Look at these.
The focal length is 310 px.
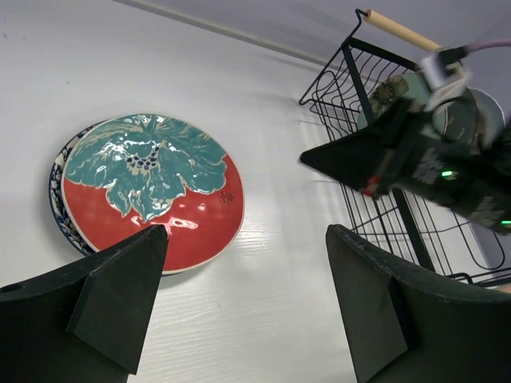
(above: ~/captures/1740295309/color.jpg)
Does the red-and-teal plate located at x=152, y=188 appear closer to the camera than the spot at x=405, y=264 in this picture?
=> No.
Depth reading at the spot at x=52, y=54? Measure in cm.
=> Measured from the camera, the spot at x=52, y=54 is 40.5 cm away.
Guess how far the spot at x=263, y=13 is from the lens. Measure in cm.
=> The z-distance from the camera to the spot at x=263, y=13 is 62.5 cm.
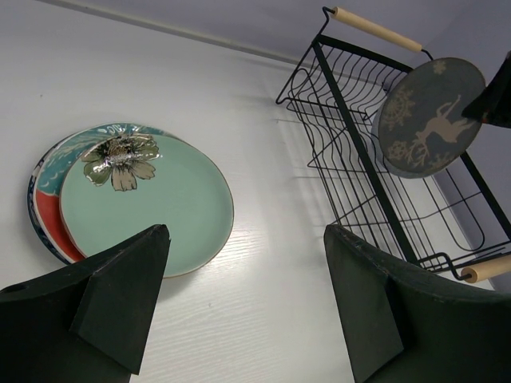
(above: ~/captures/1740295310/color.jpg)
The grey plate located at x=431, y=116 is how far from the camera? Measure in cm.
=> The camera sees the grey plate located at x=431, y=116 at a depth of 55.8 cm.
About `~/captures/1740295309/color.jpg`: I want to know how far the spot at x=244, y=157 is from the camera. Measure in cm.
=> From the lens, the spot at x=244, y=157 is about 49.2 cm away.
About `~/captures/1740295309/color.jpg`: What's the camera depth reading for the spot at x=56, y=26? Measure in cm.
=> The estimated depth of the spot at x=56, y=26 from the camera is 42.6 cm.
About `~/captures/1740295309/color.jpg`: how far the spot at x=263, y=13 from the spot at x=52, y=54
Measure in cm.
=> Going straight from the spot at x=263, y=13 to the spot at x=52, y=54 covers 40.0 cm.
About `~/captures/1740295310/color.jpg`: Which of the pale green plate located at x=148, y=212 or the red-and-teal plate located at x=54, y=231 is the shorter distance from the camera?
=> Comparing how far the pale green plate located at x=148, y=212 and the red-and-teal plate located at x=54, y=231 are from the camera, the nearer is the red-and-teal plate.
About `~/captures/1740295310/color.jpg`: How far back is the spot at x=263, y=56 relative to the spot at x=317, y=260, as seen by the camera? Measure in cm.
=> Taking the spot at x=317, y=260 as the reference, the spot at x=263, y=56 is farther away by 21.1 cm.
